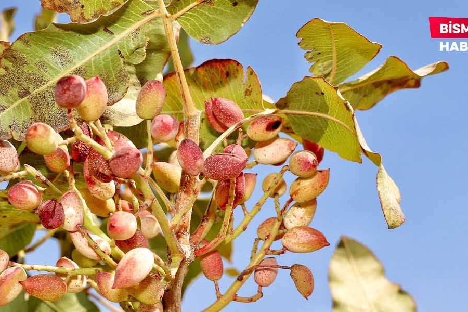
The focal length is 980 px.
<question>Determine the distance from the surface at [160, 20] to the pale pink nut at [44, 287]. A rough figure will do.</question>
<answer>0.14 m</answer>
<question>Estimate the distance from the camera to the pale pink nut at [44, 287]. A rough figure will do.</question>
<answer>0.42 m</answer>
<question>Estimate the distance from the camera to the surface at [350, 40]. A rough figure will do.</question>
<answer>0.46 m</answer>
